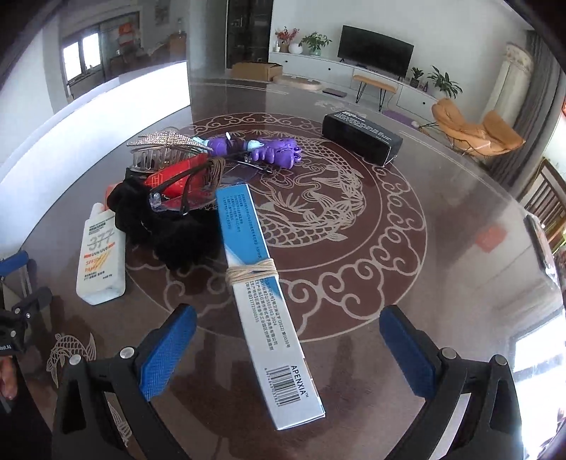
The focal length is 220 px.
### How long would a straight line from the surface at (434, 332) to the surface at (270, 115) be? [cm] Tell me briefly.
Roughly 36.5 cm in a straight line.

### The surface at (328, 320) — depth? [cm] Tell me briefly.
Maybe 13.6 cm.

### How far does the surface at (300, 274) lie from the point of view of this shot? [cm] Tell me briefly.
Around 15.5 cm.

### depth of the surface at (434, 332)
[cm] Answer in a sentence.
Its depth is about 13.2 cm.

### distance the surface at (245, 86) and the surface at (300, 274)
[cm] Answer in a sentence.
The distance is about 50.9 cm.

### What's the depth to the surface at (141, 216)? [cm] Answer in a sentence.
The depth is 13.3 cm.

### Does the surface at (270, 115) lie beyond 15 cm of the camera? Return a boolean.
true

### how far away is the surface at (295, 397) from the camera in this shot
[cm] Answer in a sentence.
It's 7.4 cm away.

